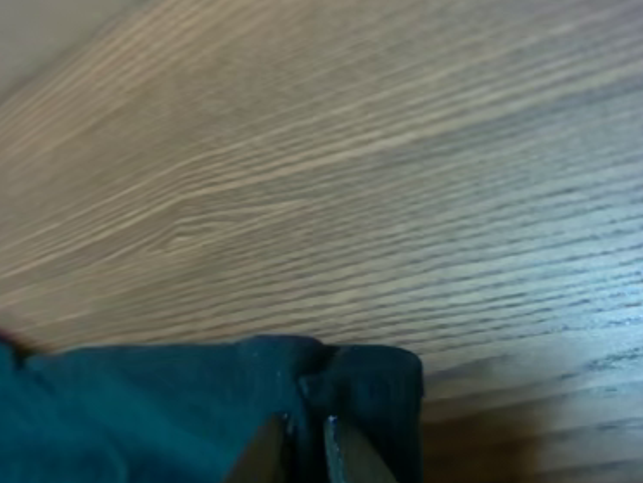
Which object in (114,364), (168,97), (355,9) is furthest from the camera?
(168,97)

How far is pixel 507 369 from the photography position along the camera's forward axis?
19.3 centimetres

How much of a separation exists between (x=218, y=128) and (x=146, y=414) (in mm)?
150

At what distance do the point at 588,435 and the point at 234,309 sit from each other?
155 millimetres

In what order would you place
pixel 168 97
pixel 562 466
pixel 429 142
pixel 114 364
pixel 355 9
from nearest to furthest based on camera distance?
pixel 562 466 → pixel 429 142 → pixel 355 9 → pixel 114 364 → pixel 168 97

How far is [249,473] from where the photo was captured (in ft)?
0.23

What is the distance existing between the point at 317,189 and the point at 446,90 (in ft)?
0.23

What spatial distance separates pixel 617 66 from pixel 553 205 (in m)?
0.05

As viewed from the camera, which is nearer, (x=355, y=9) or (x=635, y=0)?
(x=635, y=0)

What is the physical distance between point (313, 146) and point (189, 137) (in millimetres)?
86

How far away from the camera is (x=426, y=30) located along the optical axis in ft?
0.79

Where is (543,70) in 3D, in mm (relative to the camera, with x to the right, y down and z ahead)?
(82, -63, 208)

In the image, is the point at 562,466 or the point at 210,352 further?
the point at 210,352

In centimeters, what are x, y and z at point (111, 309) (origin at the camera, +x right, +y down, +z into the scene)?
(-11.8, 3.8, 31.3)

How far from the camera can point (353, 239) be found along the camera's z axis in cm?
23.7

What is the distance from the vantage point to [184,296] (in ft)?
0.93

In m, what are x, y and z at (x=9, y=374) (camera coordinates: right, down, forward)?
(-0.195, 0.083, 0.344)

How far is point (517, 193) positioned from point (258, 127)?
0.13m

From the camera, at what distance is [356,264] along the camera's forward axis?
23.3cm

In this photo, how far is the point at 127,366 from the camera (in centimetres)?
28.9

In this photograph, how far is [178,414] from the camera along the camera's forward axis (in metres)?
0.26

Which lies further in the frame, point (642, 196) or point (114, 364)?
point (114, 364)

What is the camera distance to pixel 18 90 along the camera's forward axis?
0.43 m
